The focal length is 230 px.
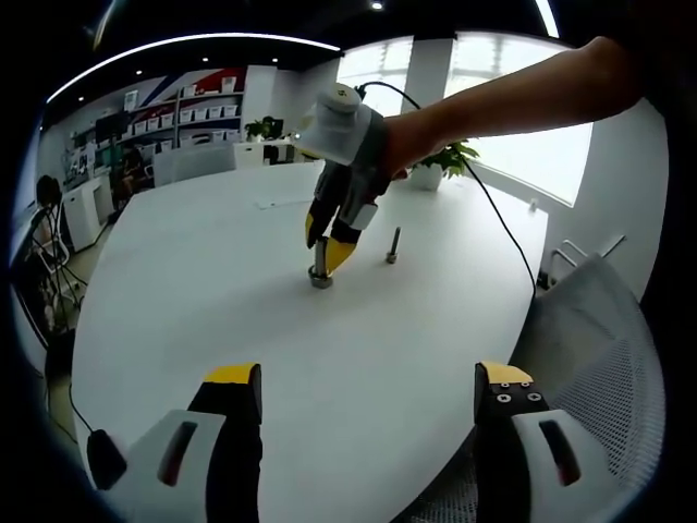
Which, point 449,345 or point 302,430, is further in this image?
point 449,345

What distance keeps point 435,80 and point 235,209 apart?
3459 millimetres

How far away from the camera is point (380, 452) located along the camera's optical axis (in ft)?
0.456

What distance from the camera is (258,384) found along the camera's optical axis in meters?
0.093

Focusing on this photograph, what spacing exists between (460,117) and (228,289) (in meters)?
0.347

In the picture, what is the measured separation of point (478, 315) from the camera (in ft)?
0.976

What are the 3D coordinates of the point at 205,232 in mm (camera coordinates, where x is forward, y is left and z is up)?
(388, 320, 69)

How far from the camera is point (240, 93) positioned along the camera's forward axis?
3.437m

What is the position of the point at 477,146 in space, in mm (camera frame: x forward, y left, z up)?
(2261, -1404, 1453)

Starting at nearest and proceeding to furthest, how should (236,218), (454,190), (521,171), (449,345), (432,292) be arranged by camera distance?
(449,345) < (432,292) < (236,218) < (454,190) < (521,171)

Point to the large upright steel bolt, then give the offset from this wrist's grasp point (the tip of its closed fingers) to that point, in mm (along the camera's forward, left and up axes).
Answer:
(321, 275), offset (184, 56, 47)

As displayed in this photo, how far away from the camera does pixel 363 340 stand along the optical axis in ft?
0.789

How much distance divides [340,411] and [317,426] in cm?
2.5

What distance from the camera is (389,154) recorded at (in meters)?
0.216

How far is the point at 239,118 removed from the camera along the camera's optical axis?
3747 millimetres

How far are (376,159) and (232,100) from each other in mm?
5498

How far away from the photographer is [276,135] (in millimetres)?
3327

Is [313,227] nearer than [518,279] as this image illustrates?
Yes
